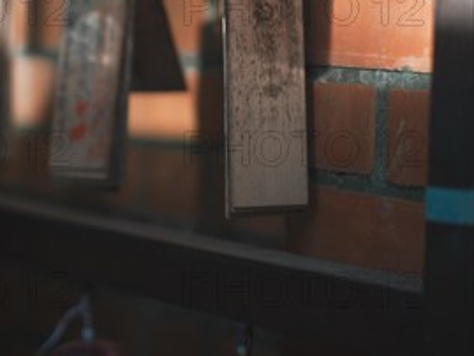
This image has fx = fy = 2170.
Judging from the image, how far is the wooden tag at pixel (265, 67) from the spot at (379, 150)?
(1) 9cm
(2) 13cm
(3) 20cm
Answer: (1) 9cm
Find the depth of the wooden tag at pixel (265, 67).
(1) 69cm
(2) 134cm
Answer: (2) 134cm
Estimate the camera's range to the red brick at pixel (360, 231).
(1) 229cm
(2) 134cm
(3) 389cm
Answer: (2) 134cm
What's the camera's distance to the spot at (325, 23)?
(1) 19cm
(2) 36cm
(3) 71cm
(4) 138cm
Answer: (4) 138cm
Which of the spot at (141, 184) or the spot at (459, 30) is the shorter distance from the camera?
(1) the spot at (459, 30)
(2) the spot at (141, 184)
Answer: (1) the spot at (459, 30)
